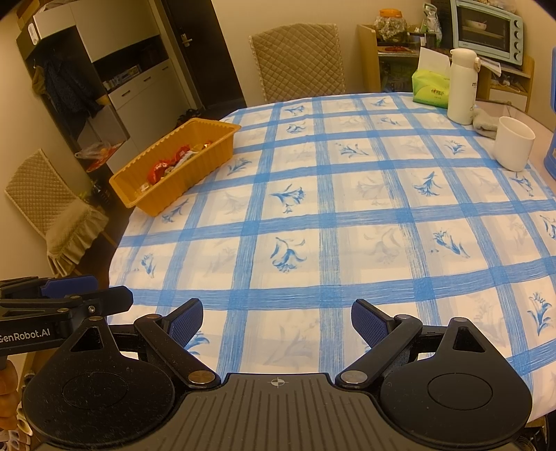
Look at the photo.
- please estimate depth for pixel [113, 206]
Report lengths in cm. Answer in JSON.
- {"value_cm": 201.2}
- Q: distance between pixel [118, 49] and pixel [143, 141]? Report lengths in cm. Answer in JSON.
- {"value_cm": 104.6}
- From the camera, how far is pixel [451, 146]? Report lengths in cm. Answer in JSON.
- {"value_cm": 41.2}
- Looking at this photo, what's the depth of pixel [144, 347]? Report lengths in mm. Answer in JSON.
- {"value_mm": 75}
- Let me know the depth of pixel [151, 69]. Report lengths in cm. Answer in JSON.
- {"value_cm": 211.6}
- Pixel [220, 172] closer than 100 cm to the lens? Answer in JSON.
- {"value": true}
